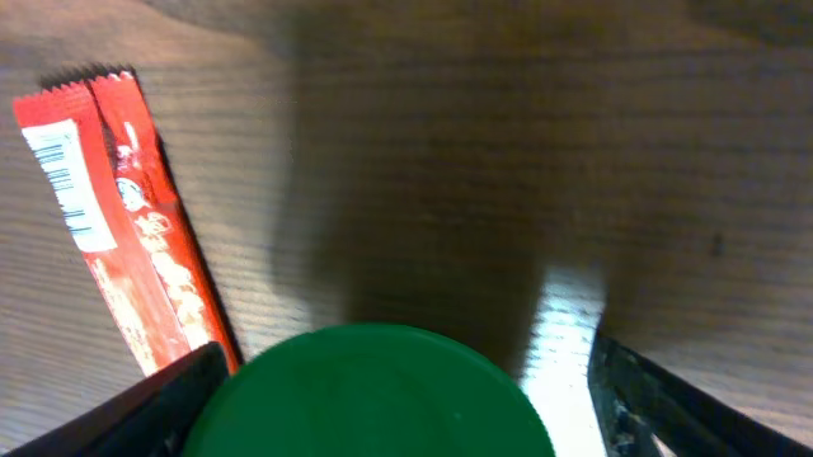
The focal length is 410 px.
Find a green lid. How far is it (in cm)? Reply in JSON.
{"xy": [360, 391], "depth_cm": 7.8}
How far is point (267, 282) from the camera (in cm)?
11.3
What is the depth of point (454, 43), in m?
0.080
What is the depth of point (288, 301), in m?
0.114
